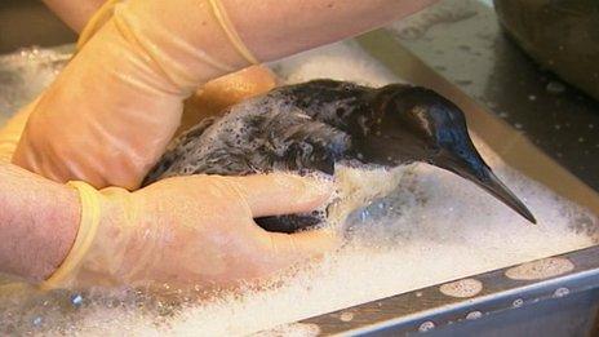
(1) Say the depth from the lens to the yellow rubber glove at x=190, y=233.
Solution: 1056 mm or so.
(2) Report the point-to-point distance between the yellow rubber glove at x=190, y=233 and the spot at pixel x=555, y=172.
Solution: About 337 mm, straight-line.
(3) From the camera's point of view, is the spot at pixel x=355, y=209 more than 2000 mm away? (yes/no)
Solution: no
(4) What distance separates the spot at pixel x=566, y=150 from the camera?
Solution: Maybe 1259 mm.
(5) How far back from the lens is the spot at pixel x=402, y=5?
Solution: 1089 mm from the camera.
